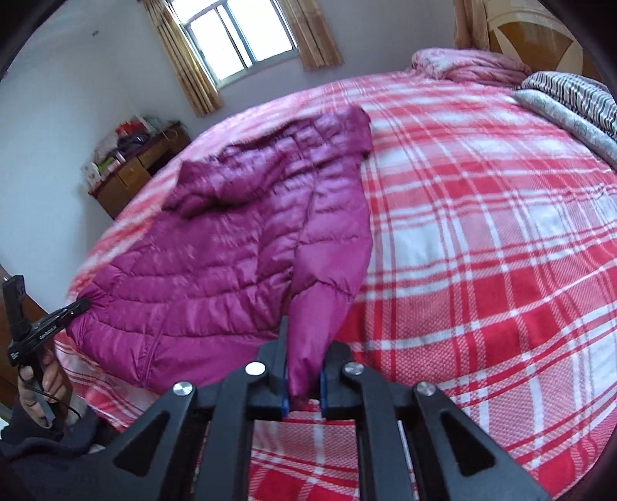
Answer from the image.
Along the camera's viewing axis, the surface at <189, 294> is 9.0 in out.
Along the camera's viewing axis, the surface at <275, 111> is 34.8 in out.
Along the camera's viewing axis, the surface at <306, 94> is 39.9 in out.
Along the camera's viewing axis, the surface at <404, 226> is 8.1 in out.
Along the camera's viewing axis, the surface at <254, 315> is 7.2 in out.
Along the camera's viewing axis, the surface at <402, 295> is 6.6 in out.
